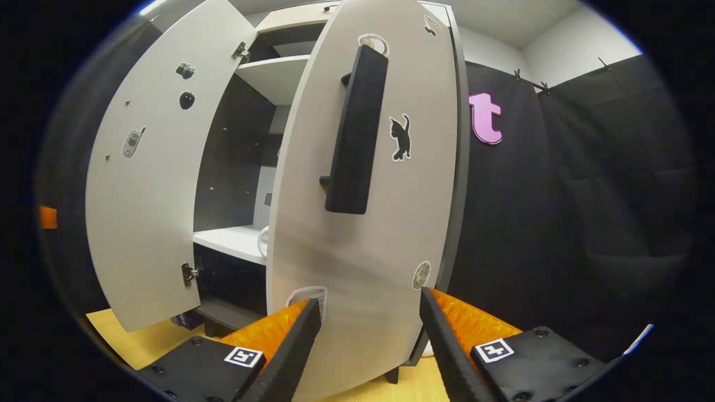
(1) How far is pixel (542, 237) located from pixel (481, 287)?
A. 136 centimetres B. 39 centimetres C. 21 centimetres D. 73 centimetres
Solution: B
(2) Estimate the camera's range to pixel (502, 90).
A. 40 centimetres B. 165 centimetres C. 81 centimetres
Solution: C
(3) At what distance from the camera does pixel (479, 271) appear?
A. 228 centimetres B. 76 centimetres C. 158 centimetres D. 110 centimetres
Solution: B
